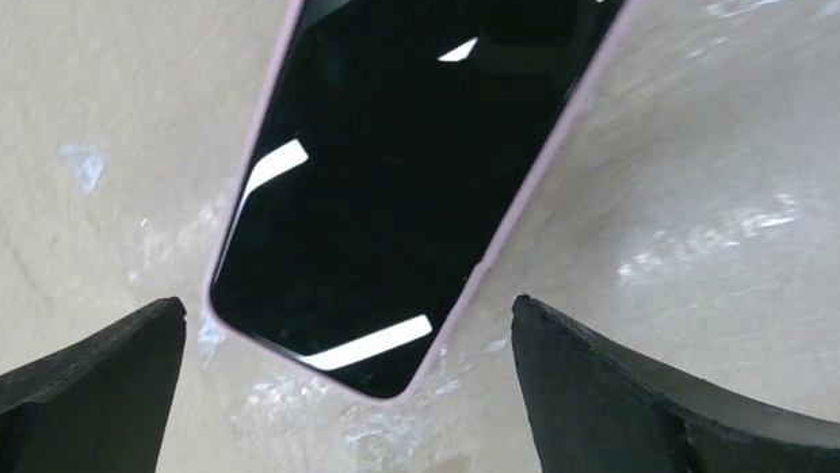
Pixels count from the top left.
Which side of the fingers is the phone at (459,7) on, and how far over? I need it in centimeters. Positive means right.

+2.9

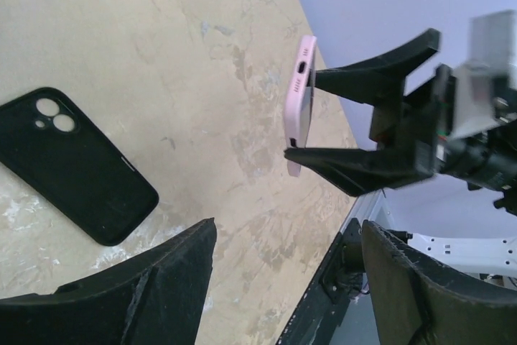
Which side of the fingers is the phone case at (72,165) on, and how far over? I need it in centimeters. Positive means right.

-21.2

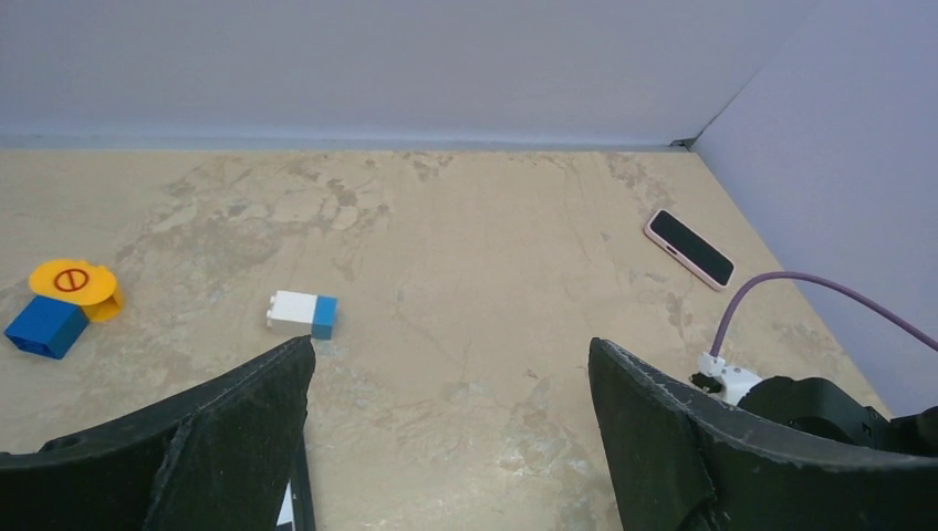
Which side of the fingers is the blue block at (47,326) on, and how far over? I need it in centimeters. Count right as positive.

-34.0

